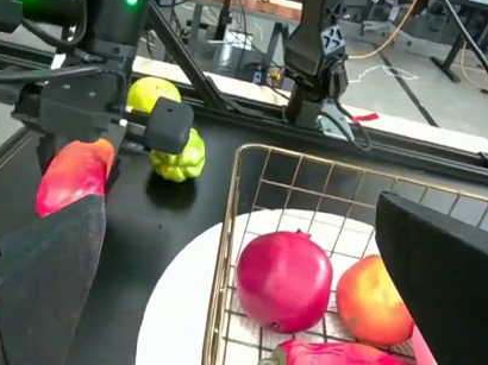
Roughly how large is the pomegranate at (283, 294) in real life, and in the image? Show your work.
Physical span: about 7.6 cm
Opposite edges: (283, 232), (283, 332)
Span in pixels = 332 - 232 = 100 px
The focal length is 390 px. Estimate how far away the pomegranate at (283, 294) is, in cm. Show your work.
Distance = focal length * physical span / span in pixels = 390 * 7.6 / 100 = 29.6 cm
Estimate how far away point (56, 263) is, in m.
0.078
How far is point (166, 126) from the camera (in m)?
0.350
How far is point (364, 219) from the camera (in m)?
0.478
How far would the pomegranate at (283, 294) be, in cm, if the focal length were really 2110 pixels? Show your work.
Distance = focal length * physical span / span in pixels = 2110 * 7.6 / 100 = 160.4 cm
